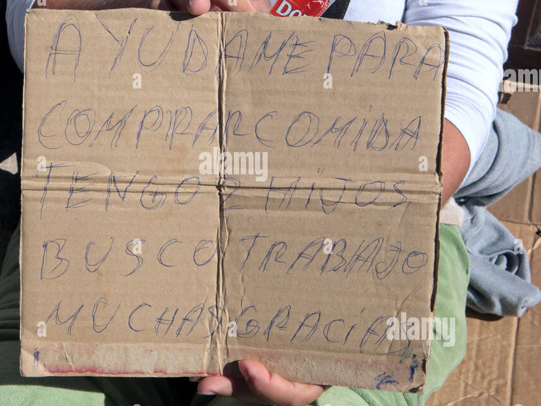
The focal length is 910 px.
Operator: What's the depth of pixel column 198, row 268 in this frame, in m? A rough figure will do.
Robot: 0.73 meters.
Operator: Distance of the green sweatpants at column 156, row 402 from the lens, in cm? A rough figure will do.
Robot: The camera is 84 centimeters from the green sweatpants at column 156, row 402.
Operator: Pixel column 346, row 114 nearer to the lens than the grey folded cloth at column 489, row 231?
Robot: yes
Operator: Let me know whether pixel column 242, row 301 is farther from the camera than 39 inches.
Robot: no
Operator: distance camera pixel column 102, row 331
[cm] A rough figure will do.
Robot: The camera is 74 centimeters from pixel column 102, row 331.
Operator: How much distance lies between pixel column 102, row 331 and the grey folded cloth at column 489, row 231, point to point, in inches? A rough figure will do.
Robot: Straight line: 22 inches.
